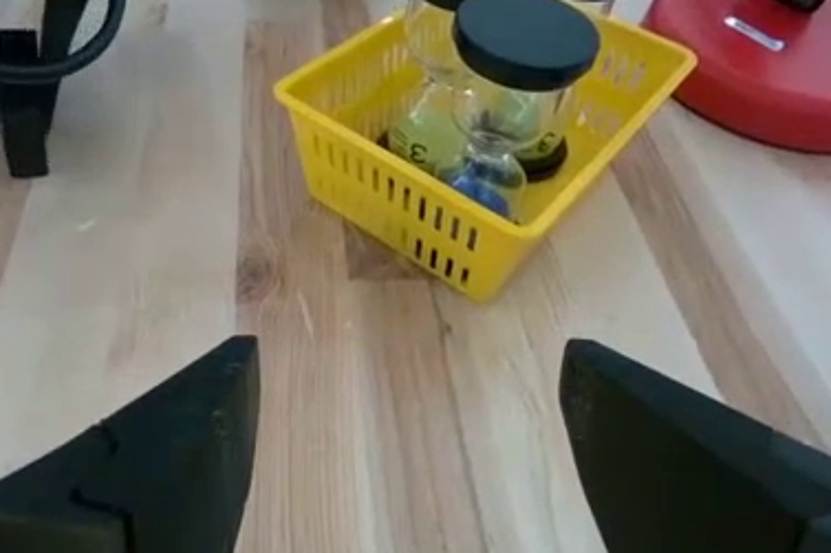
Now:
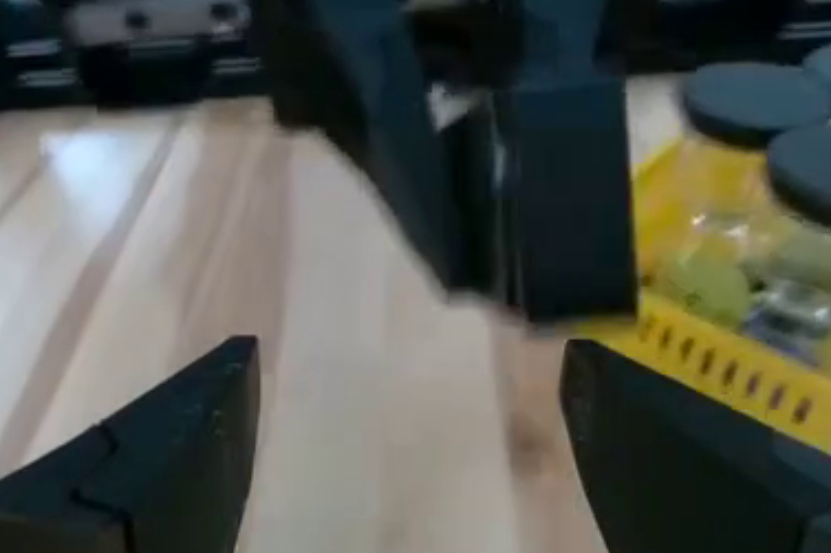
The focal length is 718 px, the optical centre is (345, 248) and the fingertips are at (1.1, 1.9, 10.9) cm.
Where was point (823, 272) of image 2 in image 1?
[505, 121]
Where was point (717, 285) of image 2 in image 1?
[437, 137]
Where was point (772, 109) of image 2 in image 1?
out of view
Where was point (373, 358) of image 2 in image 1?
[124, 196]
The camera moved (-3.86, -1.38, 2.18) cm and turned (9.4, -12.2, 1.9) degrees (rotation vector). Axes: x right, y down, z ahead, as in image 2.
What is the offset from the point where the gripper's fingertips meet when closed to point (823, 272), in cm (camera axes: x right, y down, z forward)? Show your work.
Match in image 1: (505, 121)
Lens distortion: small
Without the rotation = (505, 121) rotated by (-9.4, 12.2, -1.9) degrees = (669, 228)
Disparity in x = 669 − 823 = -154 px
Pixels from centre = 669 − 345 = 324 px
Depth = (focal length × move right − pixels from centre × move ahead) / disparity = (718 × (-3.86) − 324 × 2.18) / (-154) = (-2771.48 − 706.32) / (-154) = -3477.8 / (-154) = 22.6 cm
Right of the camera ≈ 15.2 cm
Down from the camera ≈ 0.7 cm
Offset = (right, down, depth) − fingertips = (15.2, 0.7, 22.6) − (1.1, 1.9, 10.9) = (14.1, -1.2, 11.7) cm
Between the fingers? no
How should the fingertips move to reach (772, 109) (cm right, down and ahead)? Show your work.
Match in image 1: out of view, so can't triangulate
Estimated depth ≈ 22.3 cm
Right of the camera ≈ 13.4 cm
Down from the camera ≈ -4.4 cm
Offset = (right, down, depth) − fingertips = (13.4, -4.4, 22.3) − (1.1, 1.9, 10.9) = (12.3, -6.3, 11.4) cm
Between the fingers? no
